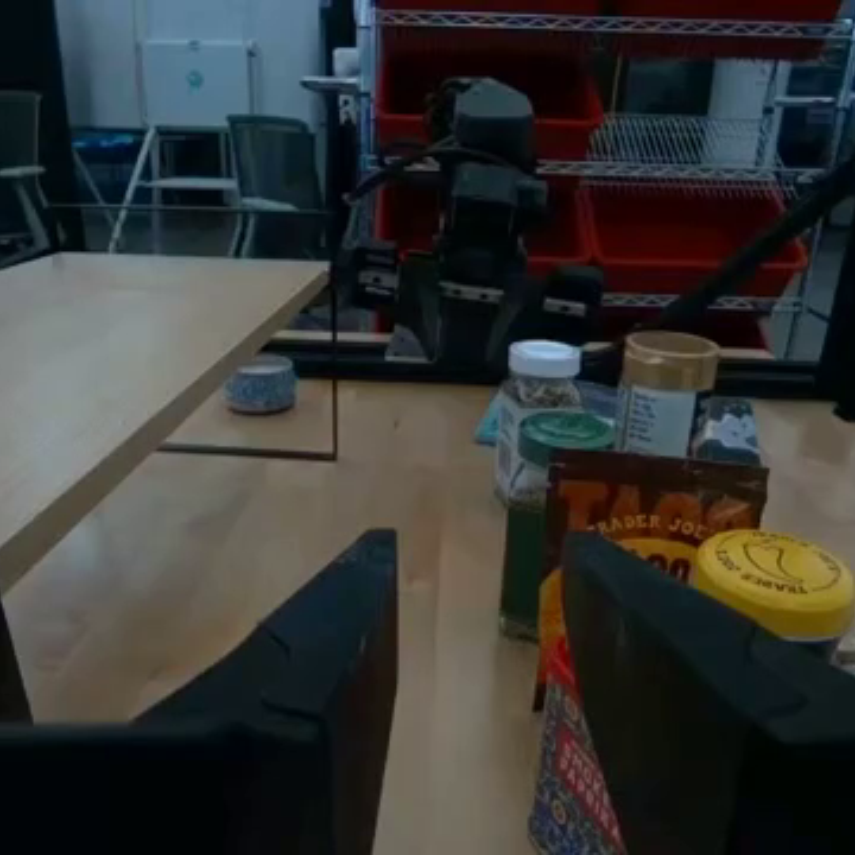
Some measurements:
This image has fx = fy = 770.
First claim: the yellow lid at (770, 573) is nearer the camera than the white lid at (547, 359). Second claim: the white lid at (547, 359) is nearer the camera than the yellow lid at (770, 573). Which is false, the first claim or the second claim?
The second claim.
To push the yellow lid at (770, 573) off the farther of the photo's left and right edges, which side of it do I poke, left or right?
Right.
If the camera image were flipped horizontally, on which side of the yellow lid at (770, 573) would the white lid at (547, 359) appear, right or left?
Right.
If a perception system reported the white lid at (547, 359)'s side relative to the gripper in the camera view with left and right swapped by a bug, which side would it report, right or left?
Left.
